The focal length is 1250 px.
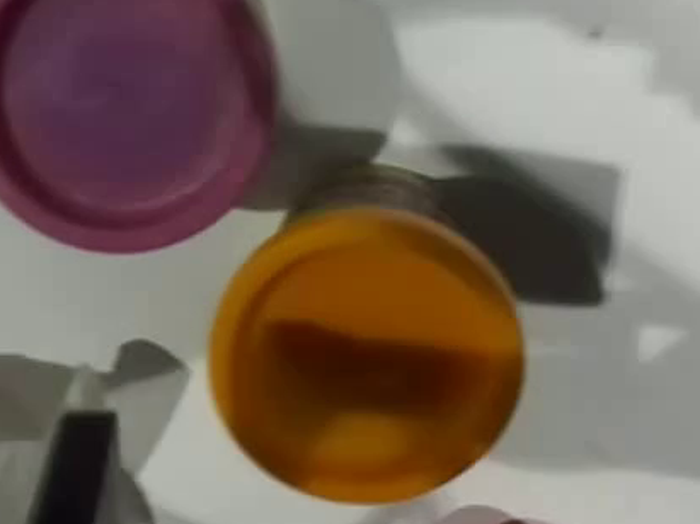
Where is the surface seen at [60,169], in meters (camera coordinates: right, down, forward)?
(-0.046, -0.015, 0.197)

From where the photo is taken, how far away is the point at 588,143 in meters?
0.245

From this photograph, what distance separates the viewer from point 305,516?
0.909 feet

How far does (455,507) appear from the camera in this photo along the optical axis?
0.275 meters

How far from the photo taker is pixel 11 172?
19.4cm

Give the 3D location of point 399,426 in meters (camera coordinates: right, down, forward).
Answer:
(0.008, 0.027, 0.209)

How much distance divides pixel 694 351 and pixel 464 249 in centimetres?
8.1

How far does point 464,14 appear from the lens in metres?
0.238

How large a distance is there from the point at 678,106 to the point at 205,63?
9.9 cm

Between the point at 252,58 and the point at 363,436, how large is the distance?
66 mm

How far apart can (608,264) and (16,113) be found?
0.400 ft

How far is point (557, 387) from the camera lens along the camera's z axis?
26.4 cm

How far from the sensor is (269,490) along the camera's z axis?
276 mm

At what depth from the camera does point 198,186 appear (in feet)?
0.641

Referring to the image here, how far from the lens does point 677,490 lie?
10.66 inches

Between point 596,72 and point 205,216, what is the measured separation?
8.7 centimetres

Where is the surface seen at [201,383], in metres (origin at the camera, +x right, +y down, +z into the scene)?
(-0.032, 0.026, 0.267)

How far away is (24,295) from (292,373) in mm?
81
